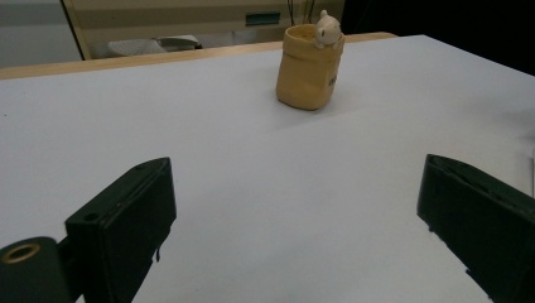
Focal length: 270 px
the tan cup estimated length:
93 mm.
the tan cup width (real):
62 mm.
the tan cup camera distance:
296 mm.
